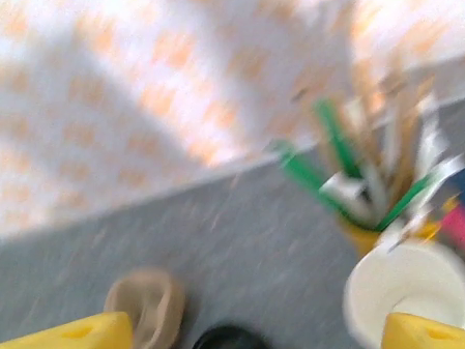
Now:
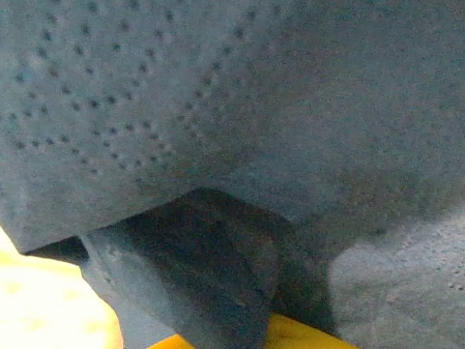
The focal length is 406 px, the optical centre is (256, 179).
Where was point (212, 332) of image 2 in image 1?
moved
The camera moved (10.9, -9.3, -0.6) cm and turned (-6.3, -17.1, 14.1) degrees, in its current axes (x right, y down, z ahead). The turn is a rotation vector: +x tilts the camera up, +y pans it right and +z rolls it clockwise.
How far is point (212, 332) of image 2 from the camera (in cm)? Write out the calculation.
Match in image 1: it moved, so can't triangulate
Depth by eye ~ 6.6 cm
